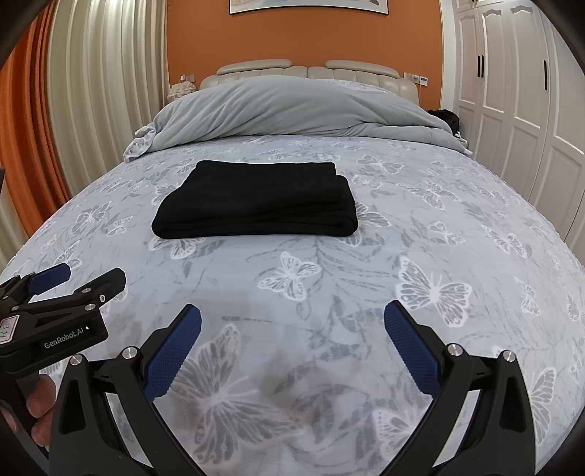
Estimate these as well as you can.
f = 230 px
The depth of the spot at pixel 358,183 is 46.5 centimeters.
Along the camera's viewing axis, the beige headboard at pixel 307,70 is 143.6 centimeters out.
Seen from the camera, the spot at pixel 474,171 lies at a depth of 61.9 centimeters.
